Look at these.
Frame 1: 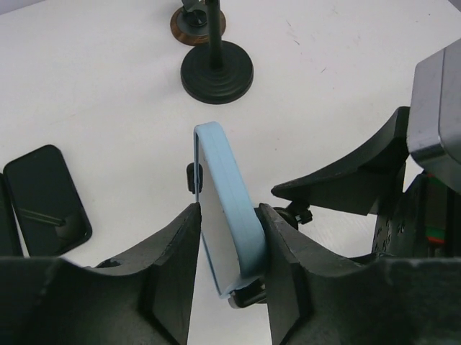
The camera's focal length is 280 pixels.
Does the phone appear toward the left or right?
left
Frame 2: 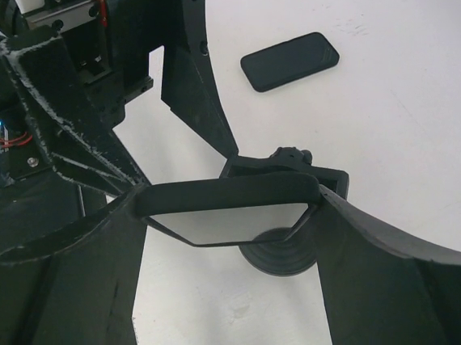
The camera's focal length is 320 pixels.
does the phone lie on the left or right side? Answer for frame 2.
right
